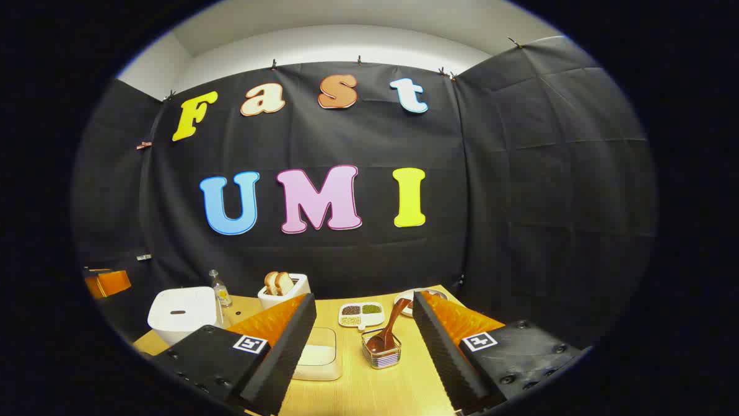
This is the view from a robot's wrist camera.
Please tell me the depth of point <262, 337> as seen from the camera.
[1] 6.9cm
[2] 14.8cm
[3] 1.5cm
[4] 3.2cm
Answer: 1
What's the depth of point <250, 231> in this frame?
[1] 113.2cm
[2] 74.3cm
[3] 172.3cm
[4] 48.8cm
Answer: 2
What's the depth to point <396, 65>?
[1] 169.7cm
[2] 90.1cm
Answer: 2
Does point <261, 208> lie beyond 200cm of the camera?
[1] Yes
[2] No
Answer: 2
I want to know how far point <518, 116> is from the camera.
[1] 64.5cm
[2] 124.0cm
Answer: 1
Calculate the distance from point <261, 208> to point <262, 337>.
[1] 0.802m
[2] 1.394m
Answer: 1
